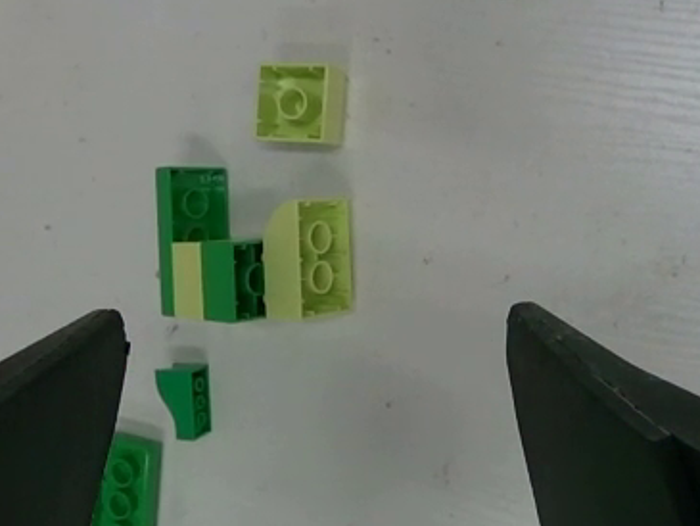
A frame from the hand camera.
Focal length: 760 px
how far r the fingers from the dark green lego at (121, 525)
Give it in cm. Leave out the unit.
26.0
